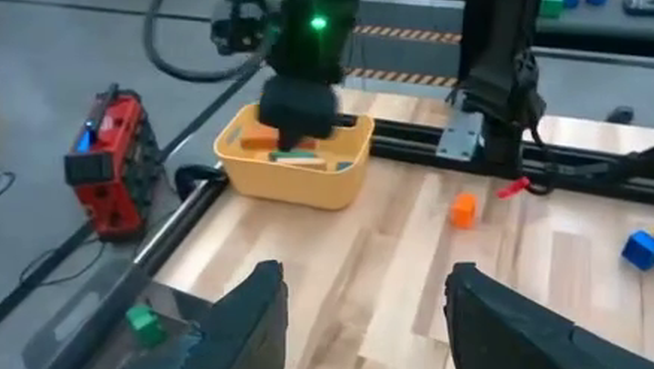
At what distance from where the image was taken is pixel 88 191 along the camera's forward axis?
1.659 m

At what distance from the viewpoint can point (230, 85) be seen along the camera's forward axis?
2802 millimetres

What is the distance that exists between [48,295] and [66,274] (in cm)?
10.1

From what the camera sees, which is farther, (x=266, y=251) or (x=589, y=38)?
(x=589, y=38)

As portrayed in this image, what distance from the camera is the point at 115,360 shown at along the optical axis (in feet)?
1.667

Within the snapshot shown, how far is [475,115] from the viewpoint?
766 millimetres

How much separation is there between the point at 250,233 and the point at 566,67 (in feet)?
8.270

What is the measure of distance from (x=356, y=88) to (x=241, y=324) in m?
0.873

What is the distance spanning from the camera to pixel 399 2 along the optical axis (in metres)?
0.924

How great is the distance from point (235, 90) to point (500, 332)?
2.770m

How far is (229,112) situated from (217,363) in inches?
100.88

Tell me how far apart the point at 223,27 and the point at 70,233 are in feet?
6.148

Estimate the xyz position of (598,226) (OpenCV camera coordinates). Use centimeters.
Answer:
(33.8, 5.3, 60.3)

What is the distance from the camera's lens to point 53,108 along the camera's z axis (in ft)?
9.143

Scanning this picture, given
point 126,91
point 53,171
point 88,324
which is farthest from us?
point 53,171

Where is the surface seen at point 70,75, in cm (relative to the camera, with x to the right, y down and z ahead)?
(-164.6, -69.9, 309.9)

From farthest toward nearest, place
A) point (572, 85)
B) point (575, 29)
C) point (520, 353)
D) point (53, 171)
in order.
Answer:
point (572, 85) > point (53, 171) > point (575, 29) > point (520, 353)

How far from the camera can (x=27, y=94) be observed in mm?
2945

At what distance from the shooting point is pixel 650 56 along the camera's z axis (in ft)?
2.925

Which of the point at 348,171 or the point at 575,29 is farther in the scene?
the point at 575,29

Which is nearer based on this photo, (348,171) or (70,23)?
(348,171)

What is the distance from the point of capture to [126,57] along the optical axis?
323.4 cm

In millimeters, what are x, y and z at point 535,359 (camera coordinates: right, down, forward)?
(30, 25, 68)
